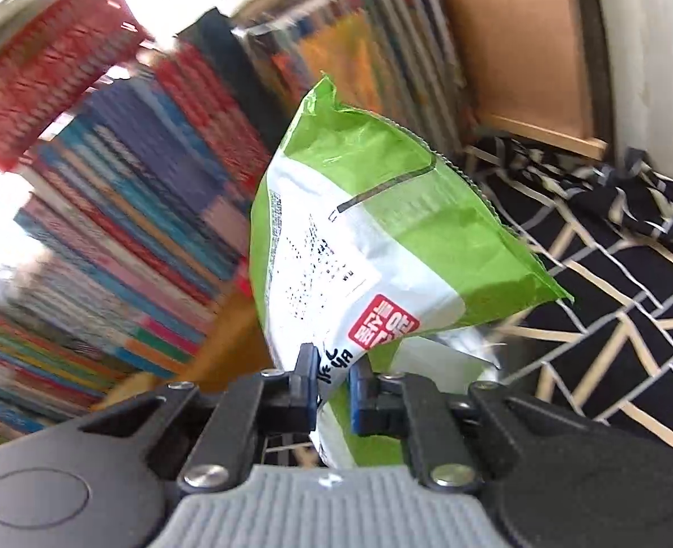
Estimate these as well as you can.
further back: point (206, 543) or point (129, 108)	Point (129, 108).
further back: point (629, 8) or point (452, 84)	Point (452, 84).
further back: point (529, 472) or point (512, 105)	Point (512, 105).
point (427, 25) range from camera	36.8 cm.
point-to-point distance point (452, 84)–point (529, 472)	43.5 cm.
